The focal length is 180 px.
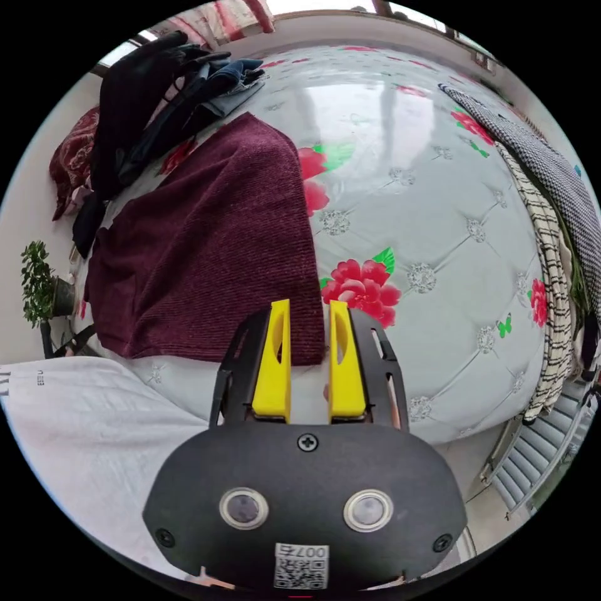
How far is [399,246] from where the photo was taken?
0.170 metres

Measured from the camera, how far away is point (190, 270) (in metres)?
0.226

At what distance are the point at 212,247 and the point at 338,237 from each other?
167mm

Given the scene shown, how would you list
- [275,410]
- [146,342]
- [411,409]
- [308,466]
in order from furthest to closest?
[146,342], [411,409], [275,410], [308,466]

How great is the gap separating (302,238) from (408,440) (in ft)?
0.635

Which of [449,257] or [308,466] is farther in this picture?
[449,257]

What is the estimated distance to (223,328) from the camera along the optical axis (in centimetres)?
20.6

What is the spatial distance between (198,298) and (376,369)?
230 mm

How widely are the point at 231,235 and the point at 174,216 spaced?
162mm

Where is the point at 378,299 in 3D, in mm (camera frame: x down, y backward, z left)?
(-8, -173, -78)

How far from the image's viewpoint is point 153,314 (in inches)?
9.06

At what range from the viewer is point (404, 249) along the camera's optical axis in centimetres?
16.9

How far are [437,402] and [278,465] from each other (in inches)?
8.08

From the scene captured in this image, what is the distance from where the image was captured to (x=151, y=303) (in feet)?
0.776

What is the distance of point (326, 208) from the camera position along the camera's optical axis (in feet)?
0.628

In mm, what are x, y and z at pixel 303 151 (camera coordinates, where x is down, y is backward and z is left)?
(-232, -203, -1)

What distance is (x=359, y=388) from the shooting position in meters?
0.065

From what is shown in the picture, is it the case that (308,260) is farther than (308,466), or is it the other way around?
(308,260)

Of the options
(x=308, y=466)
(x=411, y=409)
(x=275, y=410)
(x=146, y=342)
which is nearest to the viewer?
(x=308, y=466)

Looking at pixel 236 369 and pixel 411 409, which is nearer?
pixel 236 369

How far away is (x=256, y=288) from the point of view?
198mm

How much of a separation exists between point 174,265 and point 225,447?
10.90 inches

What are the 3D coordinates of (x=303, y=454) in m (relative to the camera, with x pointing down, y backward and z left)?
(0.042, -0.041, 0.000)
